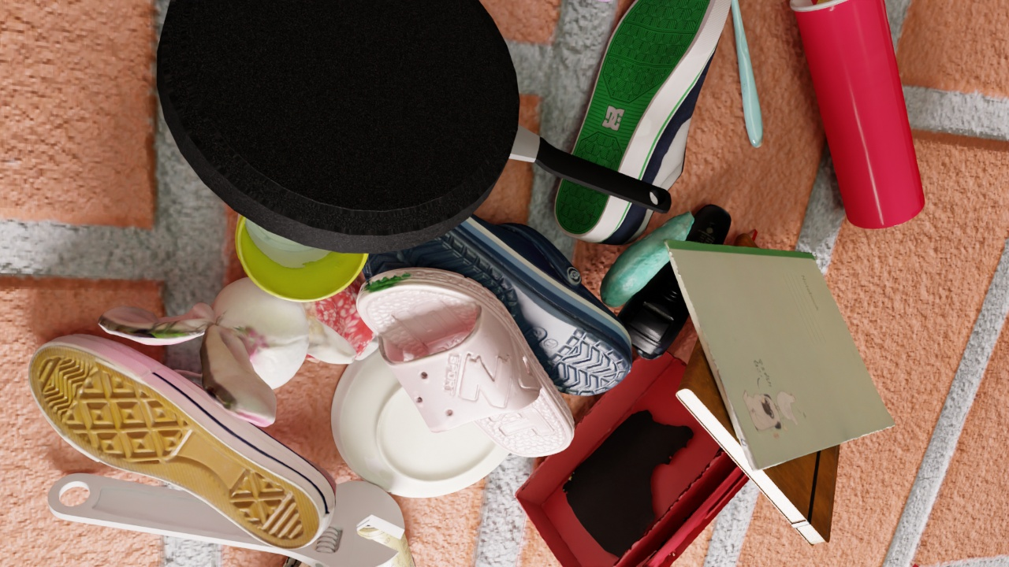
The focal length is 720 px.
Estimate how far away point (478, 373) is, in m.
0.52
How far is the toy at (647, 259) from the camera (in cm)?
60.8
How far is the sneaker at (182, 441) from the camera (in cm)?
54.4
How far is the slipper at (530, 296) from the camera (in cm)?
57.9
